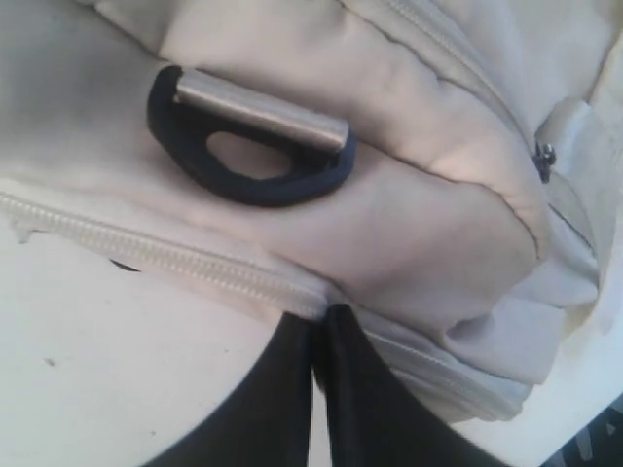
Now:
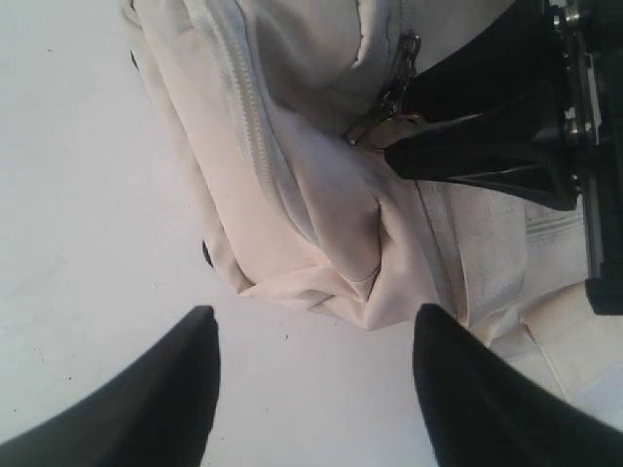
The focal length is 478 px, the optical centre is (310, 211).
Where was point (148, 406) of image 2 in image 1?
on the gripper
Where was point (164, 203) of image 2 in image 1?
out of view
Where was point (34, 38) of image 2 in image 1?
out of view
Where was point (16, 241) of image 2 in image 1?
out of view
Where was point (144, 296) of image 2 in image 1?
out of view
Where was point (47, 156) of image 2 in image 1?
out of view
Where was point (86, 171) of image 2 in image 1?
out of view
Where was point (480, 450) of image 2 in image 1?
on the gripper
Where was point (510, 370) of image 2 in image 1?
on the gripper
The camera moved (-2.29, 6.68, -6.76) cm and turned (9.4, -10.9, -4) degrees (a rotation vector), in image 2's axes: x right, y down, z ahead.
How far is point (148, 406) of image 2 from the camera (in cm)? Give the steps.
Match in image 1: it moves with the camera, so can't triangulate
Depth by eye ≈ 7.4 cm
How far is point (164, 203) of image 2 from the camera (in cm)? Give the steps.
Match in image 1: out of view, so can't triangulate
Depth by eye ≈ 30.4 cm
